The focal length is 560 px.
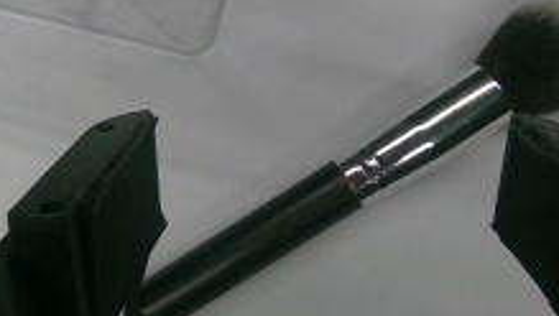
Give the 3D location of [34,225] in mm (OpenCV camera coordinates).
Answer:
(-31, 8, 70)

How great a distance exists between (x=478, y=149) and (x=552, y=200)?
3.93 inches

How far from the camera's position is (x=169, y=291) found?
165mm

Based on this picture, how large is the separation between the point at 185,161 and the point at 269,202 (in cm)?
3.4

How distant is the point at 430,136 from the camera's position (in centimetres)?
16.0

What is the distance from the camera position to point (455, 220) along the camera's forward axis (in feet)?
0.58

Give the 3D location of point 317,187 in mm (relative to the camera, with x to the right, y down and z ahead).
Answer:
(11, 8, 163)

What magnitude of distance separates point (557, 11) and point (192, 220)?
12.6cm

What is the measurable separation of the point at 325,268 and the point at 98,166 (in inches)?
4.43

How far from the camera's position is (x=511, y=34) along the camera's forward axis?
6.15 inches

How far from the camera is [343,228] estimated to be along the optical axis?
18.0 cm

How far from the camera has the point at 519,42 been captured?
0.15 metres

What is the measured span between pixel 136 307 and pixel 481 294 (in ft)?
0.35

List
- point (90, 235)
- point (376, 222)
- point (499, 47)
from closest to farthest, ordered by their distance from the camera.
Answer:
point (90, 235)
point (499, 47)
point (376, 222)

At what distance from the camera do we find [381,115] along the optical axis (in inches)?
7.06

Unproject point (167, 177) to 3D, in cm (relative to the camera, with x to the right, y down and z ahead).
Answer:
(-3.7, 0.6, 18.3)

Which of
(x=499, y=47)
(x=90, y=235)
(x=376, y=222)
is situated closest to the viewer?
(x=90, y=235)

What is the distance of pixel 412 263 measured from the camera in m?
0.18

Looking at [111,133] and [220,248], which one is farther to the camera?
[220,248]

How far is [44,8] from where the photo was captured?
17.8cm

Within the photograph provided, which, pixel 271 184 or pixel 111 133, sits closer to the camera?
pixel 111 133

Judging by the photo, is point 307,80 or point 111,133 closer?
point 111,133

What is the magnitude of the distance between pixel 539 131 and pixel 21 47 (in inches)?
6.52
